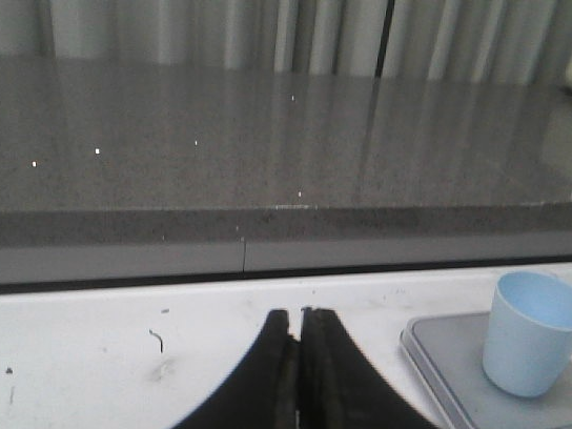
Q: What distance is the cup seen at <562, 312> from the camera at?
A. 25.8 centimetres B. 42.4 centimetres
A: B. 42.4 centimetres
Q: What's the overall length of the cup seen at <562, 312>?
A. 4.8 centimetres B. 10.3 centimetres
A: B. 10.3 centimetres
